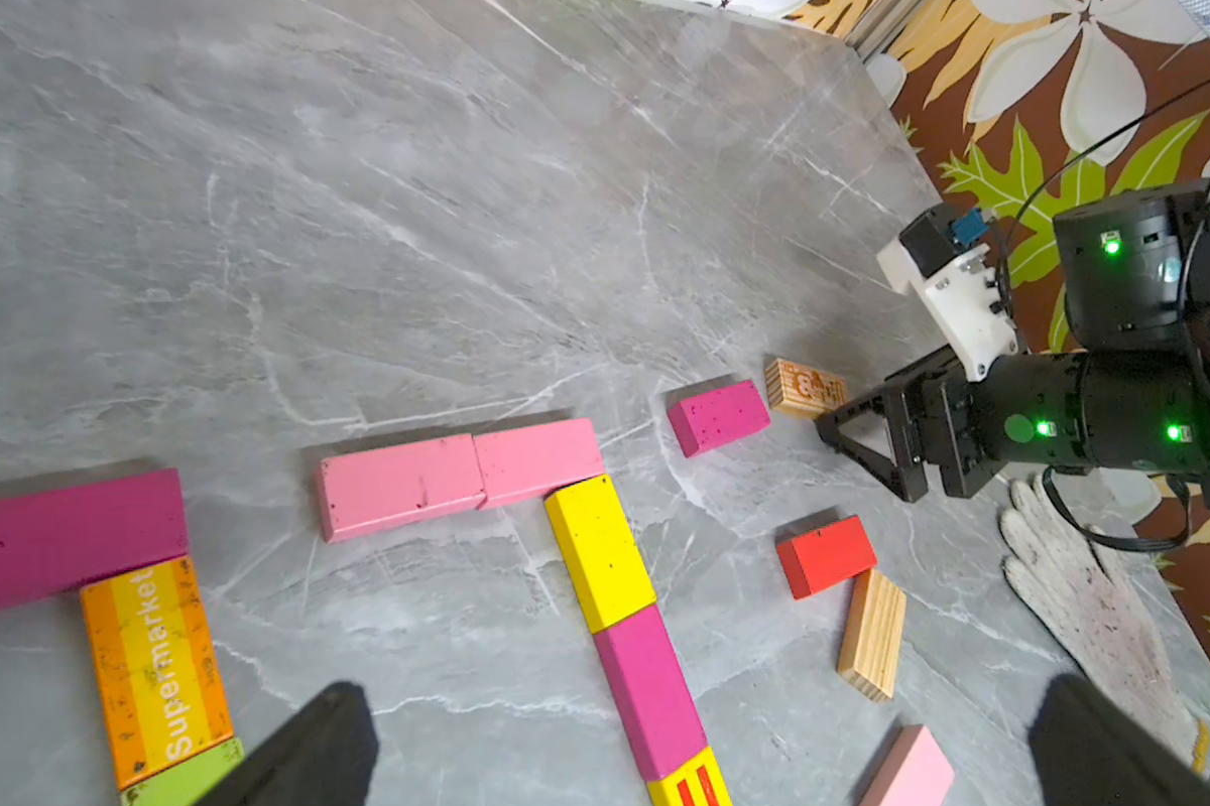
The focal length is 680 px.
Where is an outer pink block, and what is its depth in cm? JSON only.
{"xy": [902, 800], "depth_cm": 34.2}
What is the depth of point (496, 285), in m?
0.362
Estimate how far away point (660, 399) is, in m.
0.390
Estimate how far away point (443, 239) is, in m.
0.356
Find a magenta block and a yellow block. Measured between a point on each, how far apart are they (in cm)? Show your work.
Magenta block: at (9, 552), depth ≈ 20.4 cm
Yellow block: at (587, 514), depth ≈ 31.5 cm
Difference across the image ≈ 15.7 cm
Depth difference = 31.5 − 20.4 = 11.1 cm
Distance = √(difference across the image² + depth difference²) = √(15.7² + 11.1²) = 19.2 cm
